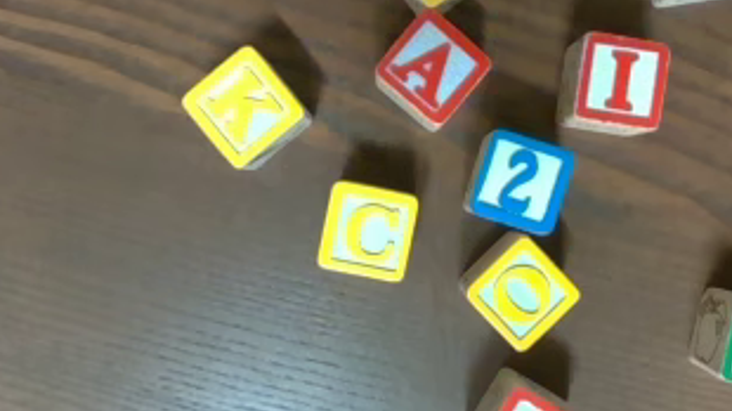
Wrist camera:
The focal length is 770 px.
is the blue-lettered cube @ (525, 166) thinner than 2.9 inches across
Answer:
Yes.
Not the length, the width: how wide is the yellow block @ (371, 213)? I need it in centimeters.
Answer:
2.9 centimeters.
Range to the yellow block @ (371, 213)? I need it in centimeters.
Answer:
25.8 centimeters.
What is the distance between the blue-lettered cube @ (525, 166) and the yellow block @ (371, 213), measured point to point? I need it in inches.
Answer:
2.1 inches.
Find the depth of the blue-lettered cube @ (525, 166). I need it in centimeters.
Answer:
25.9 centimeters.
